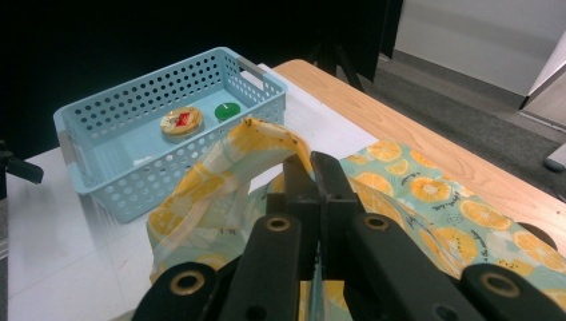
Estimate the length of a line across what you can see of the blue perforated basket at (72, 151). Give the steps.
Real size ~ 28.9 cm
Edge pixels: (70, 174), (286, 90)
Size in pixels = sqrt((286 - 70)**2 + (174 - 90)**2) = 232 px
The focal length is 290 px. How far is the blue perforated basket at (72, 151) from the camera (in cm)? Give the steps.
Depth = focal length * real size / size in pixels = 290 * 28.9 / 232 = 36.1 cm
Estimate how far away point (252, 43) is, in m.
1.180
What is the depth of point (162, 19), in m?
0.885
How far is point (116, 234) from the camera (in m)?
0.369
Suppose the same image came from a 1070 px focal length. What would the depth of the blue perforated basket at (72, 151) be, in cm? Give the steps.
Depth = focal length * real size / size in pixels = 1070 * 28.9 / 232 = 133.3 cm
